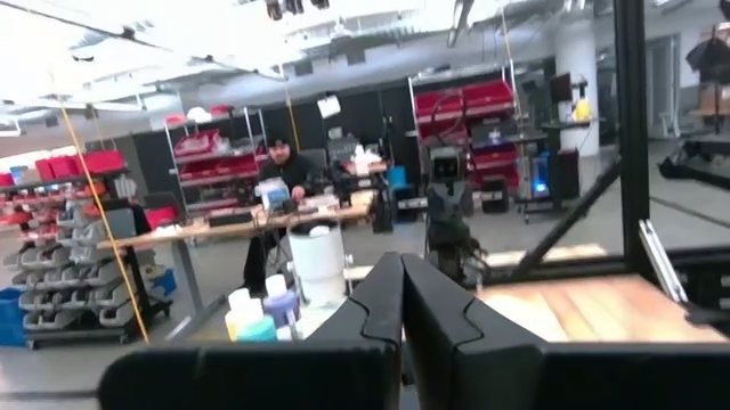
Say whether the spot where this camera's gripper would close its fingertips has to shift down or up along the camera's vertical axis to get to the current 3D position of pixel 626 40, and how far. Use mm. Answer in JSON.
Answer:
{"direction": "up", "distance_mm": 316}

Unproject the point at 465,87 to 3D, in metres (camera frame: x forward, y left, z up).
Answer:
(3.966, -1.055, 1.307)

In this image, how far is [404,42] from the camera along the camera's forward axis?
4.689 meters

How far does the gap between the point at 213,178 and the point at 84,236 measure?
249.1cm

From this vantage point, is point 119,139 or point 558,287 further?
point 119,139

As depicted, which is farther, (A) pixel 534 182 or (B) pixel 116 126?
(B) pixel 116 126

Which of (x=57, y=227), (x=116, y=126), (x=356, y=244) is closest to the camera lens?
(x=57, y=227)

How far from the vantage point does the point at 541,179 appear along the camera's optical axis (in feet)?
13.312

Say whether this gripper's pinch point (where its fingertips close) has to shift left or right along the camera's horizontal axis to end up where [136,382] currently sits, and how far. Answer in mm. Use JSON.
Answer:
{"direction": "left", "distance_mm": 32}

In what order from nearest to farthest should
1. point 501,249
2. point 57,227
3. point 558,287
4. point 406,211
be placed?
point 406,211 < point 558,287 < point 57,227 < point 501,249

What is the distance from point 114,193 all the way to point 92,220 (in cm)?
23.8

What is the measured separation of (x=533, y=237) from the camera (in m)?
3.441

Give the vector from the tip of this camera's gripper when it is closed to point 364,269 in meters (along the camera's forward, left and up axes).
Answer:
(0.863, 0.020, -0.142)

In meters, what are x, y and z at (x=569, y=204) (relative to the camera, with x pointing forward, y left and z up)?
(3.900, -2.143, 0.040)

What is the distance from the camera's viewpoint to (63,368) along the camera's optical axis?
8.096ft

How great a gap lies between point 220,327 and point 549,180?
347.0 centimetres

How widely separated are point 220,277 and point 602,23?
17.064 ft

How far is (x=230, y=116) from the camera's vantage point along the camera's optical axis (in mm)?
4892

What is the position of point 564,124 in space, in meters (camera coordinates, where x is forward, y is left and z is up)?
(3.559, -1.902, 0.812)

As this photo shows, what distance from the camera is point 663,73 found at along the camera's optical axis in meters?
4.681

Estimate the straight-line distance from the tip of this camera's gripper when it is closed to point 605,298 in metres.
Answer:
0.705

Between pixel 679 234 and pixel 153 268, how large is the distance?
4478 millimetres

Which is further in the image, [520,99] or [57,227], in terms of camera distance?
[520,99]

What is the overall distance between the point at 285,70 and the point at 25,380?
3982 millimetres

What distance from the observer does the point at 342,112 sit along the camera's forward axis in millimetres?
4763

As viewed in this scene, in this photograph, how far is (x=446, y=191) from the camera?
1.974 ft

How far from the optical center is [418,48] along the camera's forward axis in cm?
468.4
